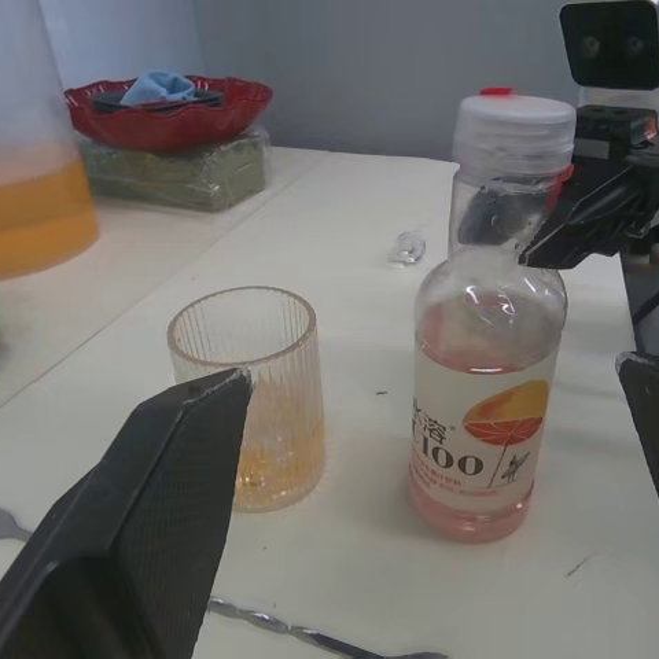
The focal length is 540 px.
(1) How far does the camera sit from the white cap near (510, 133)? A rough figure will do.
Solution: 7 in.
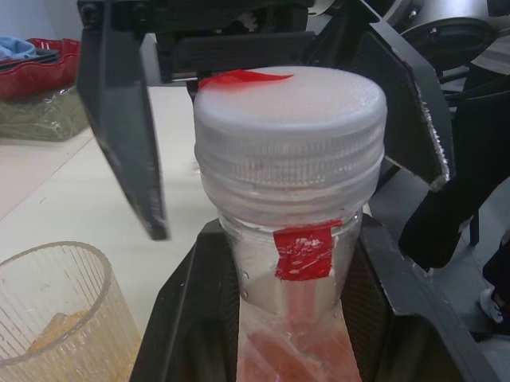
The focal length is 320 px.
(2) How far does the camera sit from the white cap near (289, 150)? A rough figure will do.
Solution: 2 in.
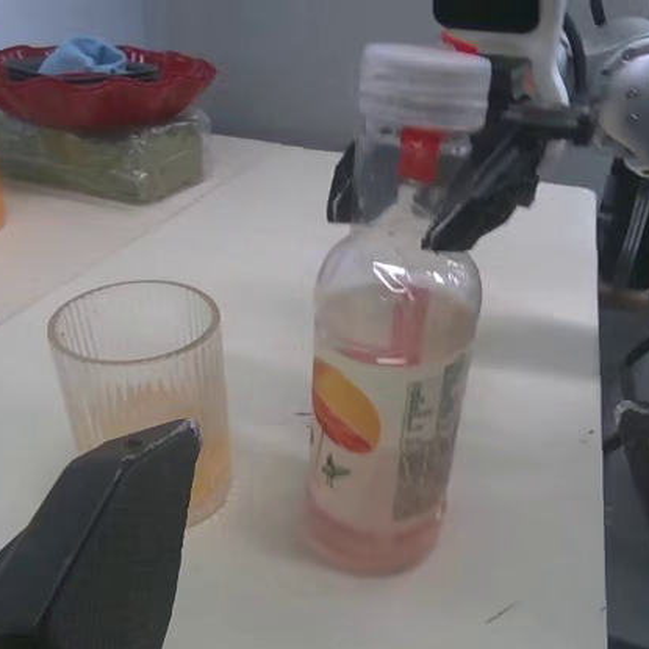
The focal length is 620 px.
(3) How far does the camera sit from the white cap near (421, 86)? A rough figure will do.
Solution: 7 in.
